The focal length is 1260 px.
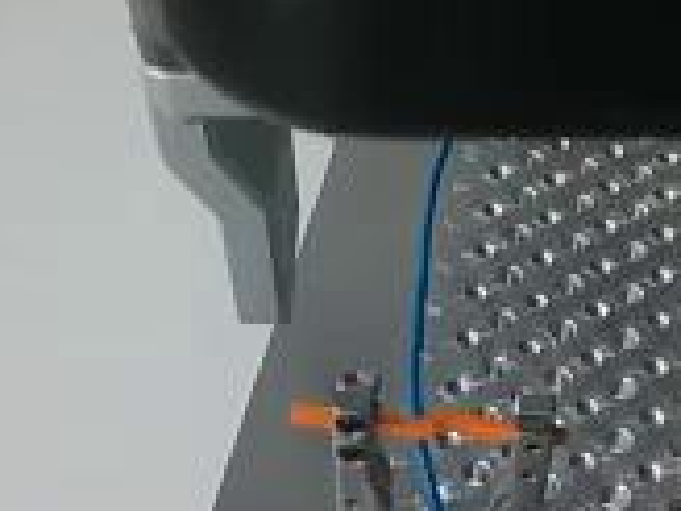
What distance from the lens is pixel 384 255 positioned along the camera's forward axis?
16.88 inches

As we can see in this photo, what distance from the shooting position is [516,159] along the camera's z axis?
45.9cm

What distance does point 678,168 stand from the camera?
0.454 metres

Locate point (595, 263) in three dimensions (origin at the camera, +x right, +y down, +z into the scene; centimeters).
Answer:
(8.7, 0.3, 42.4)

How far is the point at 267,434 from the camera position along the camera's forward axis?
0.379 metres

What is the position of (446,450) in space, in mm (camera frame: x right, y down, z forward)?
(31, 58, 373)

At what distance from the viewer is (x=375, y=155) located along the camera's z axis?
0.463m

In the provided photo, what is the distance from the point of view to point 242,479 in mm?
368

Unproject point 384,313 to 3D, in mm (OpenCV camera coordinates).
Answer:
(14, 19, 410)

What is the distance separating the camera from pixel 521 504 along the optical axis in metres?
0.189

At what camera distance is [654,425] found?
0.377 m

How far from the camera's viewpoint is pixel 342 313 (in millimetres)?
411
